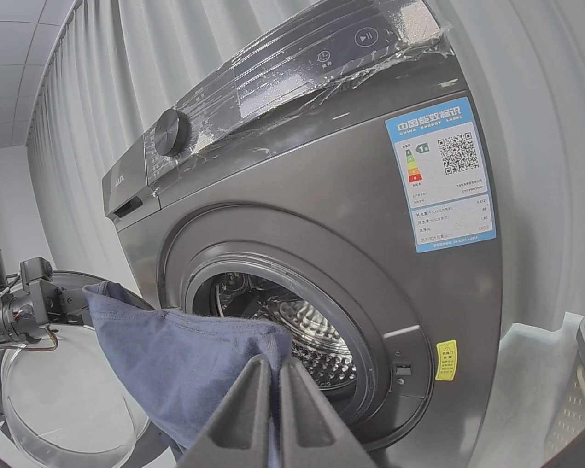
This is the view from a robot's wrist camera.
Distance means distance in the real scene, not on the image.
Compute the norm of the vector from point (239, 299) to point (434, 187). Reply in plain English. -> It comes to 22.8 inches.
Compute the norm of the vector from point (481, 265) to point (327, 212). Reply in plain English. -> It comes to 5.5 inches.
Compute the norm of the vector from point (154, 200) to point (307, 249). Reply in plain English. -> It comes to 9.5 inches.
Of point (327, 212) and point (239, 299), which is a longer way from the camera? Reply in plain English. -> Point (239, 299).
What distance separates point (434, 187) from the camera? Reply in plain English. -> Somewhere near 6.7 inches.
